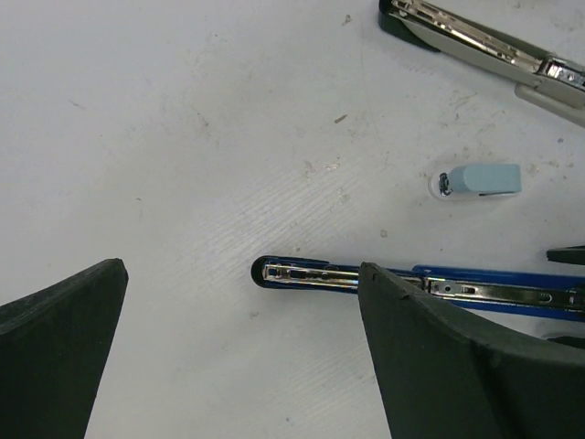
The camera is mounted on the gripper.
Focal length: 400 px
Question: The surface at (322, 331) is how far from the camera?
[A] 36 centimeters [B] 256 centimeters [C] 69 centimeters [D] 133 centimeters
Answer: [A] 36 centimeters

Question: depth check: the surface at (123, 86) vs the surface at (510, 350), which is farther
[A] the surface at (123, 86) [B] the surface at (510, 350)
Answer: [A] the surface at (123, 86)

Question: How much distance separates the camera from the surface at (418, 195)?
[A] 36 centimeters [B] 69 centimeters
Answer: [A] 36 centimeters

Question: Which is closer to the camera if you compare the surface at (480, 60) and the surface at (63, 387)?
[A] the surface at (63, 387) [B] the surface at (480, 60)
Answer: [A] the surface at (63, 387)

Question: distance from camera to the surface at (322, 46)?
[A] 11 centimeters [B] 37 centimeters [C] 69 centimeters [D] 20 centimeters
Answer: [B] 37 centimeters

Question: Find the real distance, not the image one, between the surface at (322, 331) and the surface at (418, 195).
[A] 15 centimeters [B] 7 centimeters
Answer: [A] 15 centimeters

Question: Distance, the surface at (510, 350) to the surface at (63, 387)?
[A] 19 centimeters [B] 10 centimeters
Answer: [B] 10 centimeters

